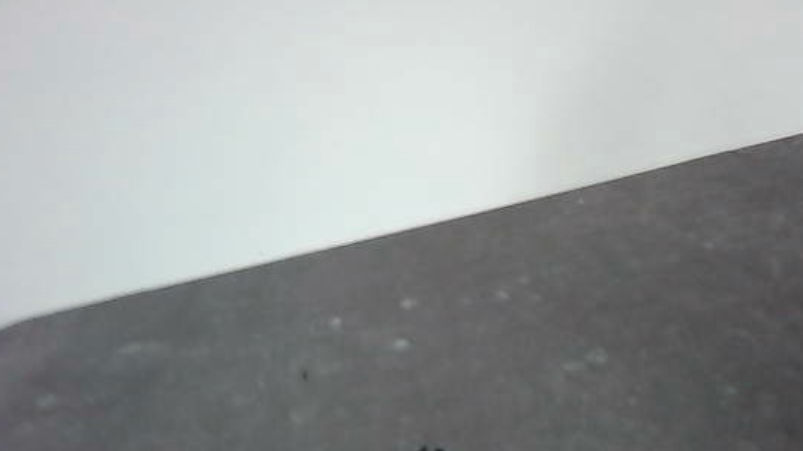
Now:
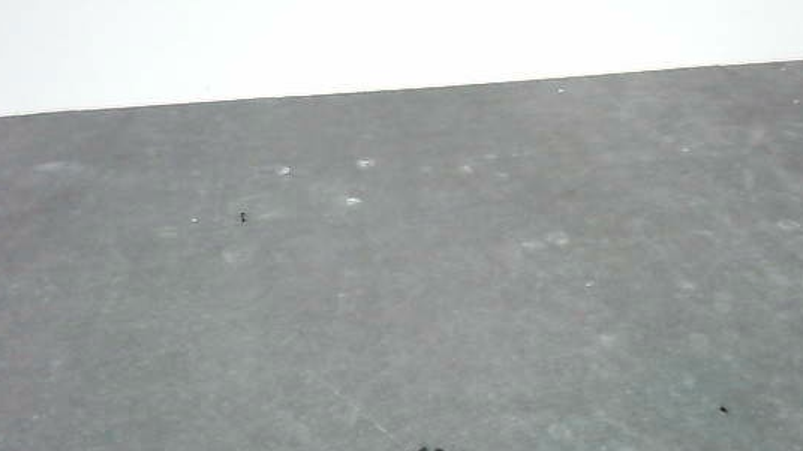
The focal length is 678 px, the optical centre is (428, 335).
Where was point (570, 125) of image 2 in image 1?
[594, 235]
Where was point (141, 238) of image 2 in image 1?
[217, 410]
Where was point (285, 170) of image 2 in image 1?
[337, 322]
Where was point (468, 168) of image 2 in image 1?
[504, 294]
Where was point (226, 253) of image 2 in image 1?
[293, 414]
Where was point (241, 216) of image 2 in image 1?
[303, 374]
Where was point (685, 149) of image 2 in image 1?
[709, 244]
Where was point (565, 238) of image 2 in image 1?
[604, 355]
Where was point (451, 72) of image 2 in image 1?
[477, 200]
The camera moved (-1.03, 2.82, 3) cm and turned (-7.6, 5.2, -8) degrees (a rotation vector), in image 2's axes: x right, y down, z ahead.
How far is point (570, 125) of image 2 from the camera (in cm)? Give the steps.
Same point in image 1: (594, 235)
Lens distortion: small
With the camera's turn undone = (594, 235) rotated by (7.6, -5.2, 8) degrees = (552, 164)
Parallax in y = 164 - 125 = 39 px
Pixels from centre = 164 - 335 = -171 px
Depth = (focal length · move down - pixels from centre · move ahead) / parallax = (678 · 2.82 - (-171) · 3) / 39 = (1911.96 - (-513)) / 39 = 2424.96 / 39 = 62.2 cm
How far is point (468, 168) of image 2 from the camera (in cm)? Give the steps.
Same point in image 1: (504, 294)
Lens distortion: small
With the camera's turn undone = (504, 294) rotated by (7.6, -5.2, 8) degrees = (454, 210)
Parallax in y = 210 - 168 = 42 px
Pixels from centre = 210 - 335 = -125 px
Depth = (focal length · move down - pixels from centre · move ahead) / parallax = (678 · 2.82 - (-125) · 3) / 42 = (1911.96 - (-375)) / 42 = 2286.96 / 42 = 54.5 cm
